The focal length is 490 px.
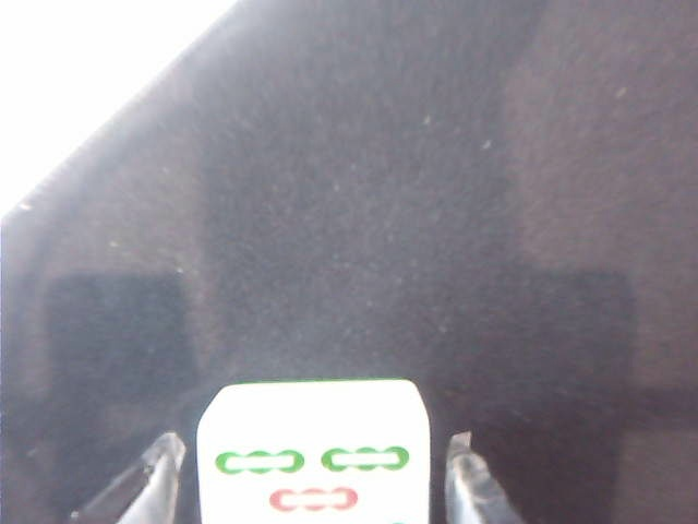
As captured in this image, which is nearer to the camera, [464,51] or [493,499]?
[493,499]

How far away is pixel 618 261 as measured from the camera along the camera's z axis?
0.116 metres

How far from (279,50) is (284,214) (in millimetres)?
35

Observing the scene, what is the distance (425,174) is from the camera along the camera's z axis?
0.112m

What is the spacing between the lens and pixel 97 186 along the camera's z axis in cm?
11.0

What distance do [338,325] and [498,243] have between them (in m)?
0.042

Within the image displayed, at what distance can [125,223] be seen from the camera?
11.1 centimetres

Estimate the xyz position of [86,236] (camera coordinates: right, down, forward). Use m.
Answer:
(-0.061, -0.006, 0.112)

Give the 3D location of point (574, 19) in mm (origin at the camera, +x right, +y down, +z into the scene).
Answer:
(47, -54, 109)

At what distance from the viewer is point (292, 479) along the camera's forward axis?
0.097 m

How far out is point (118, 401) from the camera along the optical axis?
0.380ft

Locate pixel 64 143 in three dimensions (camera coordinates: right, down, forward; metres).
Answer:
(-0.065, -0.027, 0.111)

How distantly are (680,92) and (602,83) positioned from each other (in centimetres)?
1.8

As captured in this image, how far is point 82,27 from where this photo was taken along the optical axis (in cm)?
10.8

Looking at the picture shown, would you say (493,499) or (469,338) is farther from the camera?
(469,338)

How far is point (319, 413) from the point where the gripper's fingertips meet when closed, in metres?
0.009

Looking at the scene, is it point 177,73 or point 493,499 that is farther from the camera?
point 177,73

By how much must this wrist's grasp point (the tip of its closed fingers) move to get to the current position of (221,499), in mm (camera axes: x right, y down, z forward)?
(-17, 8, 2)

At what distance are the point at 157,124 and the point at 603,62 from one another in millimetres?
100

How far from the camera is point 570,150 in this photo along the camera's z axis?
0.370 feet

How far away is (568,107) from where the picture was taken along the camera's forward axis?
0.112 meters

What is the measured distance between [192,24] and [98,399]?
0.087 m

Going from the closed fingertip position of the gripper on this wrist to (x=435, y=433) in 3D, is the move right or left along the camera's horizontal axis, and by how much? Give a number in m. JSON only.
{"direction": "right", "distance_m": 0.028}

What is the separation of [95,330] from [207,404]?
0.031 m
